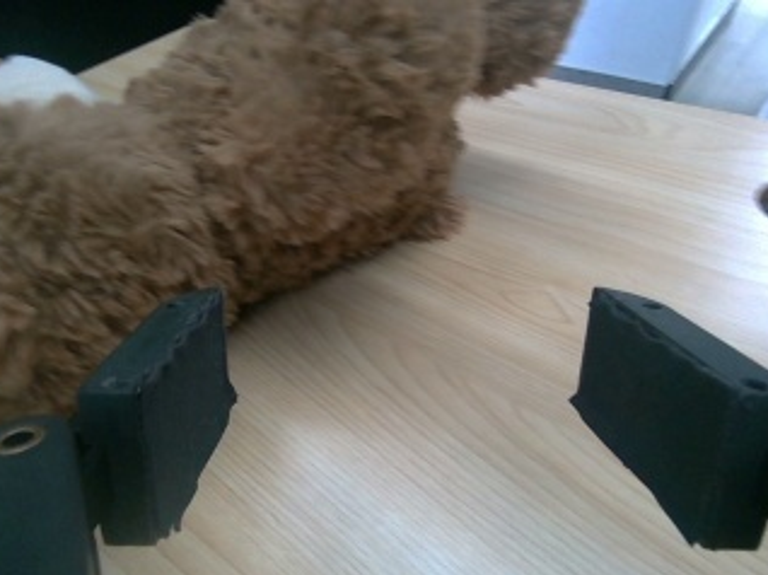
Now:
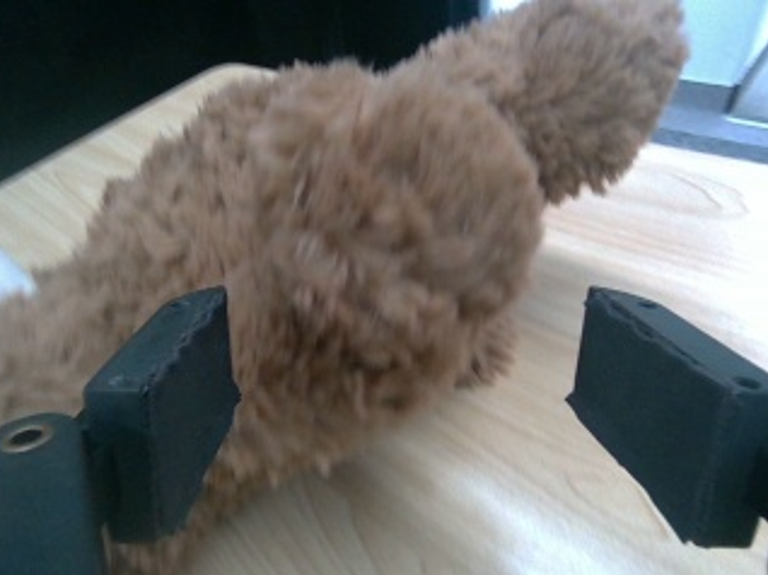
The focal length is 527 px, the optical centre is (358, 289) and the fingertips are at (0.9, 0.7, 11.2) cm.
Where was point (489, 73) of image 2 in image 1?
out of view
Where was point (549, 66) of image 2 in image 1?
out of view
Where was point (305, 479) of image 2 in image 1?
[299, 298]
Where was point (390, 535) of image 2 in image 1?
[370, 331]
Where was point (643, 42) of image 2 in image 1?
out of view
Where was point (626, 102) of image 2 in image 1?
[548, 8]
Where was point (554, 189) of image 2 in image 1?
[494, 77]
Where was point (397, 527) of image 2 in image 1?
[375, 326]
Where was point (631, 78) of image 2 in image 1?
out of view
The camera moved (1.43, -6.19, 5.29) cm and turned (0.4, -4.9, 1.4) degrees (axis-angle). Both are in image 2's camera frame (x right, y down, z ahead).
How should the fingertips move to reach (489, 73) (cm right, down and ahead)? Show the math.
Match in image 1: out of view, so can't triangulate
Depth by eye: about 16.2 cm
Right of the camera = (x - centre x) * depth / focal length = (489 - 358) * 16.2 / 527 = 4.0 cm
Down from the camera = (y - centre y) * depth / focal length = (73 - 289) * 16.2 / 527 = -6.6 cm
Offset = (right, down, depth) - fingertips = (4.0, -6.6, 16.2) - (0.9, 0.7, 11.2) = (3.1, -7.3, 5.0) cm
Is that point where the fingertips would close? no
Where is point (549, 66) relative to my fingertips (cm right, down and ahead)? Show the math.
Match in image 1: out of view, so can't triangulate
Depth by eye: about 16.2 cm
Right of the camera = (x - centre x) * depth / focal length = (549 - 358) * 16.2 / 527 = 5.9 cm
Down from the camera = (y - centre y) * depth / focal length = (66 - 289) * 16.2 / 527 = -6.9 cm
Offset = (right, down, depth) - fingertips = (5.9, -6.9, 16.2) - (0.9, 0.7, 11.2) = (5.0, -7.6, 5.0) cm
Is that point where the fingertips would close? no
